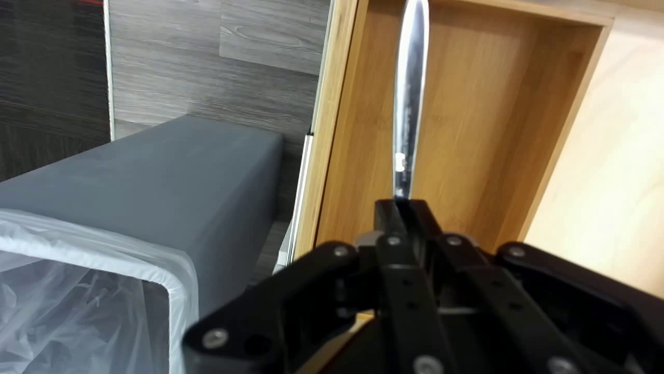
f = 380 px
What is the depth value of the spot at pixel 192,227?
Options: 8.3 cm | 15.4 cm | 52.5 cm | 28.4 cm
52.5 cm
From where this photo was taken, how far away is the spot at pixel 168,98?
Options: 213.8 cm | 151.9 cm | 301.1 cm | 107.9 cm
107.9 cm
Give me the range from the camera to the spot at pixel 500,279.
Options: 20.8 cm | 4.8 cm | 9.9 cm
9.9 cm
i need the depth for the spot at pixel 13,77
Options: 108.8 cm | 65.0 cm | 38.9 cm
108.8 cm
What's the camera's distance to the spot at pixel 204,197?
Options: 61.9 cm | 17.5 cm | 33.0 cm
61.9 cm
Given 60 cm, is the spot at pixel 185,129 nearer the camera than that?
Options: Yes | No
No
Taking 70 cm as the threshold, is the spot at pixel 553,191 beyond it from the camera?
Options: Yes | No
No
